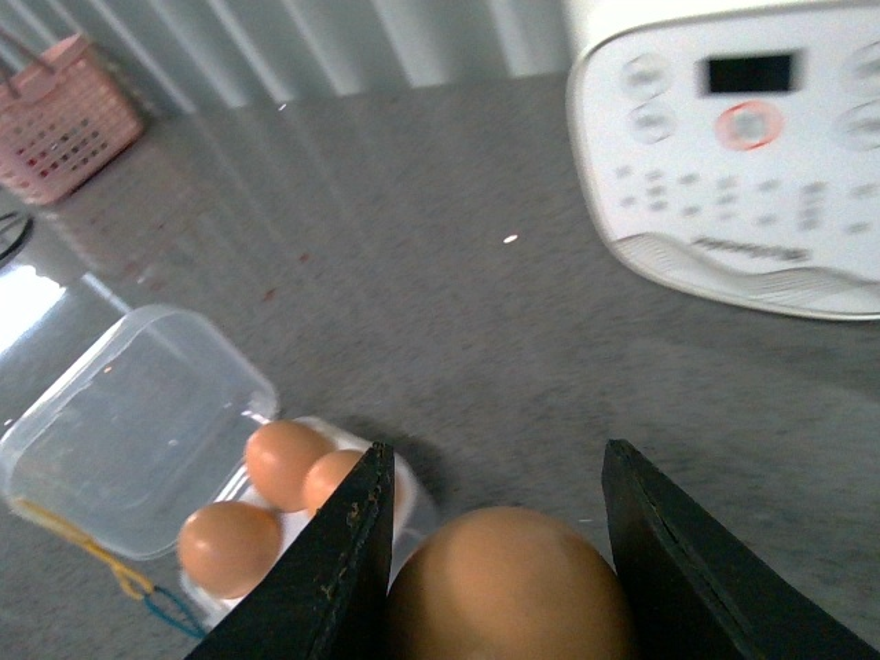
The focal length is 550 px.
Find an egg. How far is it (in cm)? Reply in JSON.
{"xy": [505, 583], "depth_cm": 7.4}
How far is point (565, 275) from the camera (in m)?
0.337
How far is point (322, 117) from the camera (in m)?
0.712
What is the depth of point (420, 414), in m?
0.315
